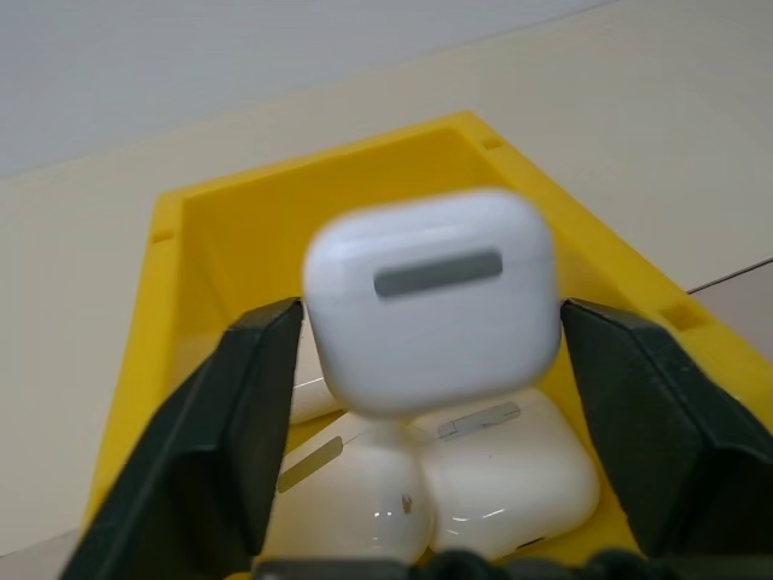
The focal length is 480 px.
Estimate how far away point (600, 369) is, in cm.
8.3
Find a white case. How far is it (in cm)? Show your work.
Location: (430, 295)
Edges: (313, 326), (554, 281)
Apparent size = √((554 - 313)² + (326 - 281)²) = 245 px
Actual size ≈ 4.8 cm
Distance = focal length · actual size / apparent size = 480 · 4.8 / 245 = 9.4 cm
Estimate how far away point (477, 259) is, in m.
0.089
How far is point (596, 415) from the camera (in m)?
0.084
